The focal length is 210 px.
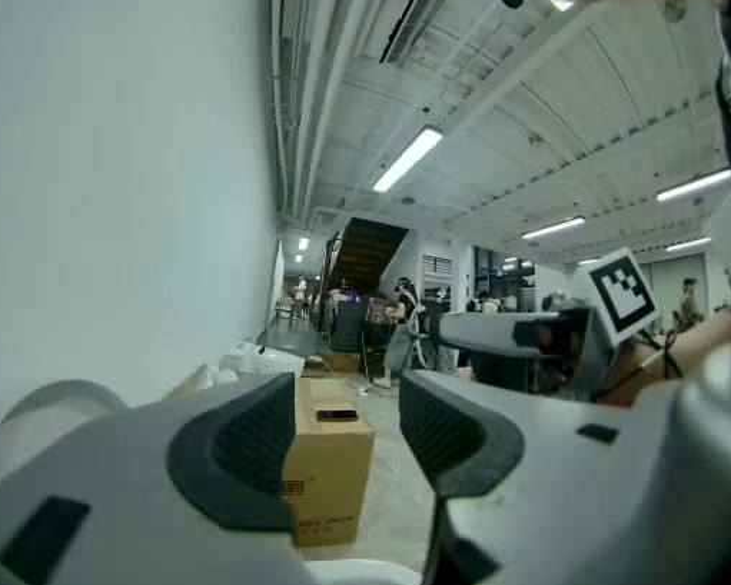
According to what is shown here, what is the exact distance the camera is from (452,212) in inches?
150.06

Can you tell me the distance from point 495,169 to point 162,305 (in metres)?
3.429

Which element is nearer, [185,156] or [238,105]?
[185,156]

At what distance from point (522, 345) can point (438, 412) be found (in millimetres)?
96

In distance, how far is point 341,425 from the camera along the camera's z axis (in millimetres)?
769

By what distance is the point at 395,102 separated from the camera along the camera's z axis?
1538mm

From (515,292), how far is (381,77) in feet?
17.668

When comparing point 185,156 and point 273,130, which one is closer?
point 185,156

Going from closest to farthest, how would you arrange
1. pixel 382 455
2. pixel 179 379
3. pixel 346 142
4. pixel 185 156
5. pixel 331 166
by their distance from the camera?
pixel 185 156
pixel 179 379
pixel 382 455
pixel 346 142
pixel 331 166

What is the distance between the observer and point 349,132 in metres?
1.985

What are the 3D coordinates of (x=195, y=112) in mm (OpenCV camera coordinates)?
(-594, -618, 464)

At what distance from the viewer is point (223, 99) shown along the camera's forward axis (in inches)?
23.96

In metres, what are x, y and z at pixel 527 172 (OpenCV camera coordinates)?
(2.198, -1.528, 2.252)

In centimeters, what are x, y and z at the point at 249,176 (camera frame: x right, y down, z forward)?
(-88.5, -87.5, 136.4)

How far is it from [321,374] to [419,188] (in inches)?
122.75

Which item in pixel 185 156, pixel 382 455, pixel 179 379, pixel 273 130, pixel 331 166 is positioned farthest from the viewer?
pixel 331 166

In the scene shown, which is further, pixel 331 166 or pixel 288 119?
pixel 331 166

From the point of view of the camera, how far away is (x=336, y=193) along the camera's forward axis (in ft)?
11.087

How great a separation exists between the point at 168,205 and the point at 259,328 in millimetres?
3236

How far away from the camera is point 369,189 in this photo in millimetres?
3158

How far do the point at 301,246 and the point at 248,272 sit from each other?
3.140 metres

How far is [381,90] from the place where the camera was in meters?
1.425

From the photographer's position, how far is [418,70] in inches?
46.48
